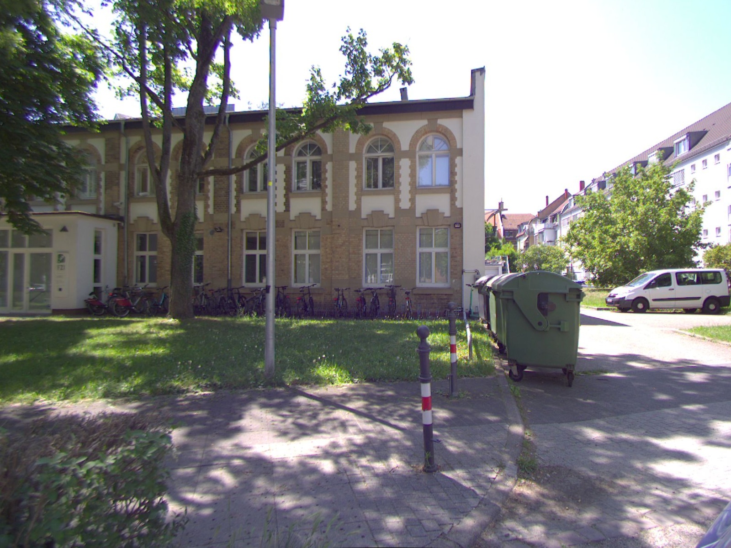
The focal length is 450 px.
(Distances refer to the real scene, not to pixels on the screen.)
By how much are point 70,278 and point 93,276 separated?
14.5ft

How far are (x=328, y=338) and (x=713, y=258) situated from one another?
33289mm

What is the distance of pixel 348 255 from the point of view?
17385 mm

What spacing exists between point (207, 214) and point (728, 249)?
109ft

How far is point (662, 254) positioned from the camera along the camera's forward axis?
25.9 metres

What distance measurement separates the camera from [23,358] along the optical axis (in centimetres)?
708

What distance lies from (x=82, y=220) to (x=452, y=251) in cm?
1414

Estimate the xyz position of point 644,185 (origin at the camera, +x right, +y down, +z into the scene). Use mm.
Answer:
(17326, -5270, 27180)

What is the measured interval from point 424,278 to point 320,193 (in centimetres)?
515

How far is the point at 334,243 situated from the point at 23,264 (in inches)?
474

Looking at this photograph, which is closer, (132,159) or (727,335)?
(727,335)

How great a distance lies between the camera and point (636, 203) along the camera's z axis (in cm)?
2626

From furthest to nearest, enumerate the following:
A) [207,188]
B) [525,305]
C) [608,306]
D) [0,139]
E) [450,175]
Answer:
[608,306]
[207,188]
[450,175]
[0,139]
[525,305]

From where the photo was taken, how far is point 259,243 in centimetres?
2243

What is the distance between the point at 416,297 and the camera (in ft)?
55.3

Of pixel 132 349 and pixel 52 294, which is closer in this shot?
pixel 132 349

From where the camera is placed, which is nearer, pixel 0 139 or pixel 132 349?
pixel 132 349

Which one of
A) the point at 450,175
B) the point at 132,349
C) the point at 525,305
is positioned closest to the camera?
the point at 525,305

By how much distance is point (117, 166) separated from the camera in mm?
19580

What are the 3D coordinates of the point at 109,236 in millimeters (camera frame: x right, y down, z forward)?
(-10480, -1496, 19165)

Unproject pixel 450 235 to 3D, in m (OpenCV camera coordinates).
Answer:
(3.19, -1.40, 16.87)

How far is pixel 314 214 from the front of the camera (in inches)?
702

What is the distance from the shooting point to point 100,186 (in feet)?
65.0
